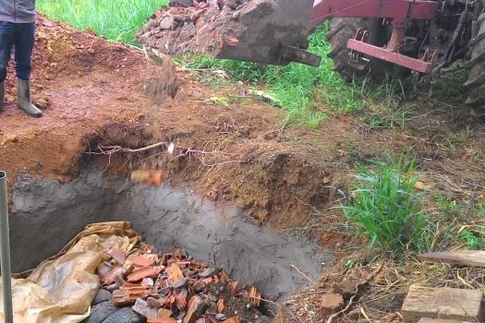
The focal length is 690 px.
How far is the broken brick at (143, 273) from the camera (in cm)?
485.5
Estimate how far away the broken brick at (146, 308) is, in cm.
455.1
